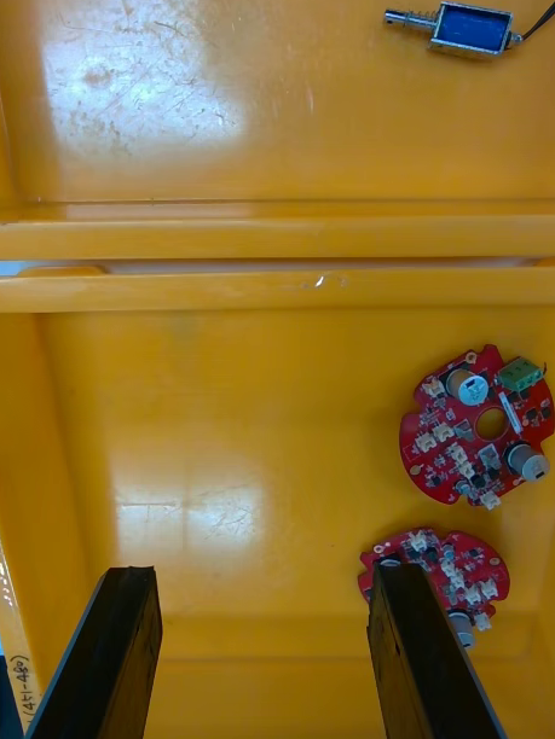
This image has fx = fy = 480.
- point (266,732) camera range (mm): 310
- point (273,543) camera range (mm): 306
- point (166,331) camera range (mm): 256
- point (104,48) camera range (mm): 210
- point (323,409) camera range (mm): 272
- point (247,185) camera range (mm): 231
